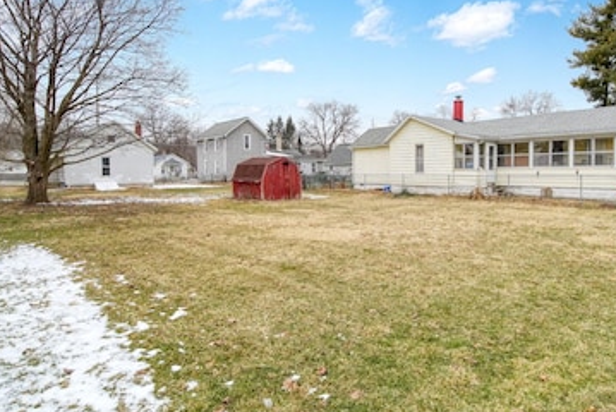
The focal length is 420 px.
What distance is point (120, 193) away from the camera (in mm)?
26430

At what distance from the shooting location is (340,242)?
342 inches

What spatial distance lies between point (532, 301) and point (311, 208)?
11142 millimetres

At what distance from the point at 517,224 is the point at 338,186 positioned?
18551 millimetres

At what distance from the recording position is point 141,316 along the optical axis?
4.91 m

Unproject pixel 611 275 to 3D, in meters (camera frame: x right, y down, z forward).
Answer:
(4.47, 1.03, 5.64)

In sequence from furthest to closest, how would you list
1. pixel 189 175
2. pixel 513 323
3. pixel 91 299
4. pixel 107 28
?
pixel 189 175
pixel 107 28
pixel 91 299
pixel 513 323

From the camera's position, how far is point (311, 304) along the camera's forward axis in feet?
16.6

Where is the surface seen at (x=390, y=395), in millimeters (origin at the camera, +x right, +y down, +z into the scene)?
(622, 1368, 3063)

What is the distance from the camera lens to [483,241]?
8.37 meters

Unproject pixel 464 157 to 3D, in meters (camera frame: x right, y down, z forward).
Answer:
(7.96, -2.46, 20.08)

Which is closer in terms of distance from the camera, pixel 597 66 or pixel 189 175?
pixel 597 66

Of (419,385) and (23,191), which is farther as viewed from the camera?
(23,191)

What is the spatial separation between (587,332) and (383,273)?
2851 mm

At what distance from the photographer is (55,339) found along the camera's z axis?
175 inches

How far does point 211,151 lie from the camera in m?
40.2

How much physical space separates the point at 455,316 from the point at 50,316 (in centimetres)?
441

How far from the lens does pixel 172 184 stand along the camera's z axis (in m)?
38.1

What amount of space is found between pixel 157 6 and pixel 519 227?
14.7 m

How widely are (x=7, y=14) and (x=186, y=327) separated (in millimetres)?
16112

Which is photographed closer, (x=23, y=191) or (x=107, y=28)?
(x=107, y=28)

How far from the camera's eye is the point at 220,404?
10.3ft

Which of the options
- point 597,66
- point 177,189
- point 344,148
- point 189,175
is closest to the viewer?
point 597,66
